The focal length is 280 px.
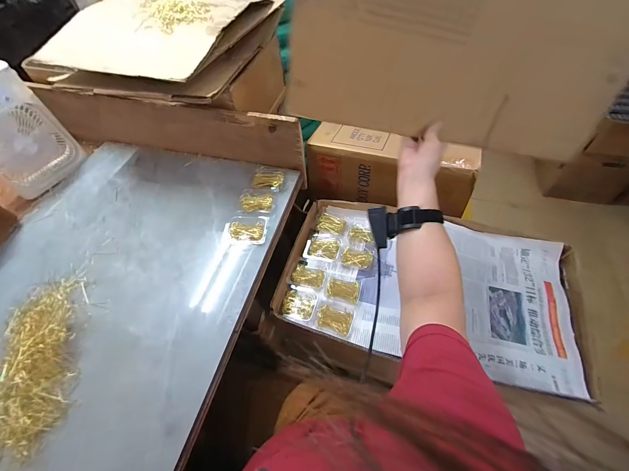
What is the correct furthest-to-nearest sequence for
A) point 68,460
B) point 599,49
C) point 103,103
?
1. point 103,103
2. point 599,49
3. point 68,460

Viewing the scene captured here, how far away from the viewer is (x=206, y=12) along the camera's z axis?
2.015 ft

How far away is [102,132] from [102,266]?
479 millimetres

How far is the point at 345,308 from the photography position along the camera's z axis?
60.1 centimetres

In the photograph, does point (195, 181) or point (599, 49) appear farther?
point (195, 181)

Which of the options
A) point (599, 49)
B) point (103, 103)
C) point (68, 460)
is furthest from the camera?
point (103, 103)

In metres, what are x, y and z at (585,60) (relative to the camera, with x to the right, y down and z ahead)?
(0.483, -0.312, 0.493)

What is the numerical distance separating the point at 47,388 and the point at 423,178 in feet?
2.260

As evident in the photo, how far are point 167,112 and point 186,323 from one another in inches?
20.81

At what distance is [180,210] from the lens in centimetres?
67.0

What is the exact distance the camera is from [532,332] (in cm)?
54.5

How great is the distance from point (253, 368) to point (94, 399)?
0.937 feet

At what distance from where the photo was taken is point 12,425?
412mm

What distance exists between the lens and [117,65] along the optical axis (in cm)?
52.8

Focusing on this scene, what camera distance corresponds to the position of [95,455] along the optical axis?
40.4 centimetres

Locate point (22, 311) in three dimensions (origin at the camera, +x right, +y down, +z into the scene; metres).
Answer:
(-0.548, 0.143, 0.519)

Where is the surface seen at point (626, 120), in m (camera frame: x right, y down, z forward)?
(1.459, -0.541, 1.295)

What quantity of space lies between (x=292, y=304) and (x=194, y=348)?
0.217 m

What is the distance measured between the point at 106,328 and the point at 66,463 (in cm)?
19.3

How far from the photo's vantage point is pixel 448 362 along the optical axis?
273 mm

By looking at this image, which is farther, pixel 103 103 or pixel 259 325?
pixel 103 103

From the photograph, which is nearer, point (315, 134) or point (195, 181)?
point (195, 181)

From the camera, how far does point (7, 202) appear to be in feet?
2.424
